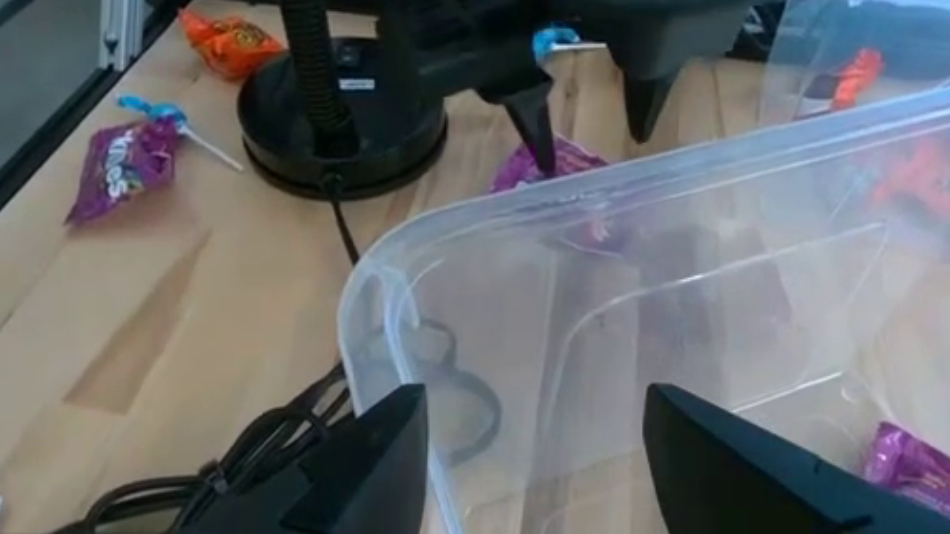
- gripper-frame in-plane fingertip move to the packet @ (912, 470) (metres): 0.17 to the right; 0.10 down
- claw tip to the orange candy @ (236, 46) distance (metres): 0.40
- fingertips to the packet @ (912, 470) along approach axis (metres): 0.12
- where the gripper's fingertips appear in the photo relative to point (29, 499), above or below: above
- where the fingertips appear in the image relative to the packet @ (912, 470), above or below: above
